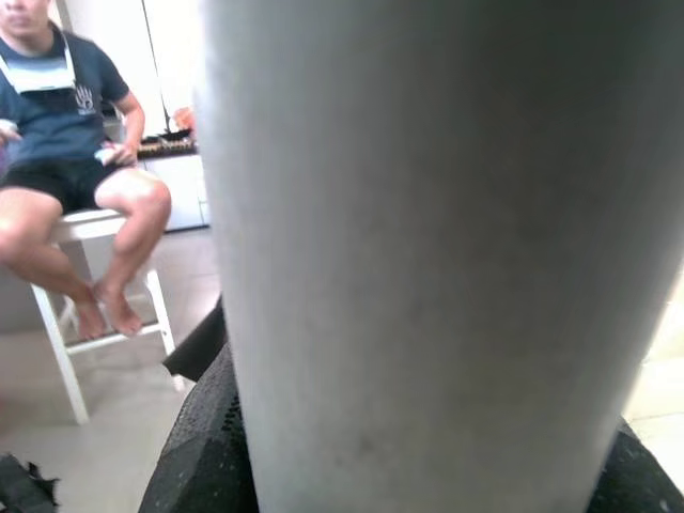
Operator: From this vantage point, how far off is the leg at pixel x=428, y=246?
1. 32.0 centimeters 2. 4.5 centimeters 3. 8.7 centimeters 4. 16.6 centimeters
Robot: 2
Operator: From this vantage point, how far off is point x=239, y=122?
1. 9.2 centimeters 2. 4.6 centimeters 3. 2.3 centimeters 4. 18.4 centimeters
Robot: 2
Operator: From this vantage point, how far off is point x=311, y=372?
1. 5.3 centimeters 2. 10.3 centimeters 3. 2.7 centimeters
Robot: 1
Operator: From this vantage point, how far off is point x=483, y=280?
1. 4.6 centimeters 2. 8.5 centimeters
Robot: 1
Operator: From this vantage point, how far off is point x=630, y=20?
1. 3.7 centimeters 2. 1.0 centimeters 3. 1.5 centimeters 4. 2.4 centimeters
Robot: 1
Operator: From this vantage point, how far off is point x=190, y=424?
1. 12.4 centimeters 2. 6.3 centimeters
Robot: 2
